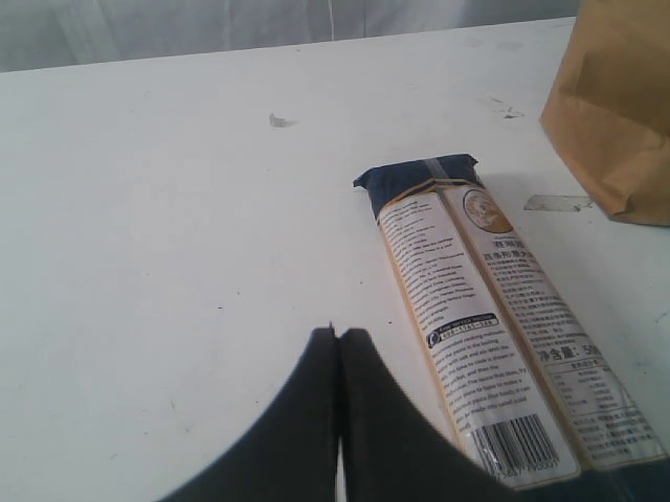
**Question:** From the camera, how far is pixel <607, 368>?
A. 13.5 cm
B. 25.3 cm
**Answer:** B

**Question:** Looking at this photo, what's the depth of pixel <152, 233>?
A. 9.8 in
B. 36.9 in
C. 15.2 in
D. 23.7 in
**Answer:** C

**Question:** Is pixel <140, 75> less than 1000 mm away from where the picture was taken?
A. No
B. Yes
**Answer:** B

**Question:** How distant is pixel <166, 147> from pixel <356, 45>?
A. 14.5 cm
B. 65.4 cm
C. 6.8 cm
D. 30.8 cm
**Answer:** D

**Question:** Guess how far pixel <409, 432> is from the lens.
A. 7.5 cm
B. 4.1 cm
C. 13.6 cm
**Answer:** A

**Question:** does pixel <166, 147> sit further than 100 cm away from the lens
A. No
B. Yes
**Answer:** A

